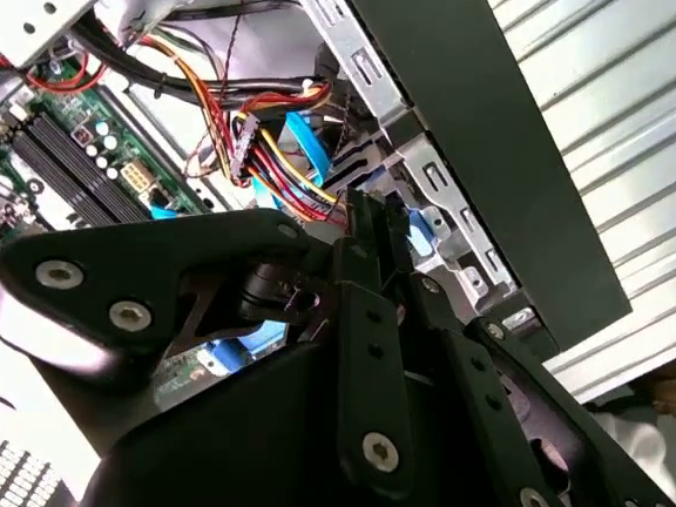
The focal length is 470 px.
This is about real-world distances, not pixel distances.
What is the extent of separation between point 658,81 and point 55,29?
0.36 meters

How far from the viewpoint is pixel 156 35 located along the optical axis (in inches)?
10.89

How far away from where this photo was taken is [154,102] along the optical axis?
312 mm

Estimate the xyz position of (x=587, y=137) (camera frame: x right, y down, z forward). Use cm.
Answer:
(18.4, -8.5, 34.1)

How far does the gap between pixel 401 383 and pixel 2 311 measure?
0.06 m

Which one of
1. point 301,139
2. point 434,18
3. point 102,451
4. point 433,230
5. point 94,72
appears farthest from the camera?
point 94,72

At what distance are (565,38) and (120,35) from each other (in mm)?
276

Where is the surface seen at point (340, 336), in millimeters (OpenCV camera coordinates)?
(1, 15, 83)

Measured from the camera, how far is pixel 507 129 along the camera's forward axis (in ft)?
0.53

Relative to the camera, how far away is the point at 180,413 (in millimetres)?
65

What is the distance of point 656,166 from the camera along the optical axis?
35.2 centimetres

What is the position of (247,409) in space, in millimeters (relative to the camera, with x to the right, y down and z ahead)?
(-14, 23, 69)

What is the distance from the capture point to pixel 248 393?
0.237 feet

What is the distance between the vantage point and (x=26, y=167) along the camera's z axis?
317 millimetres

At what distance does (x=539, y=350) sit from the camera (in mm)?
205

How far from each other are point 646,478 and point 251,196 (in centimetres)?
29.2

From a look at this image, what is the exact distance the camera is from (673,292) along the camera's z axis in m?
0.41

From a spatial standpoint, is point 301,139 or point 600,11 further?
point 600,11

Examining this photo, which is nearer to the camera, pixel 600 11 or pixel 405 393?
pixel 405 393

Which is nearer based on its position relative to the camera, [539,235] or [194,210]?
[539,235]

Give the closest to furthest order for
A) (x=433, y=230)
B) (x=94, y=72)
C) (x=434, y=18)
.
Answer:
(x=434, y=18)
(x=433, y=230)
(x=94, y=72)

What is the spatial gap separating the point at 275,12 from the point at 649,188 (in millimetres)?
309

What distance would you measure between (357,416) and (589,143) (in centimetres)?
34.8
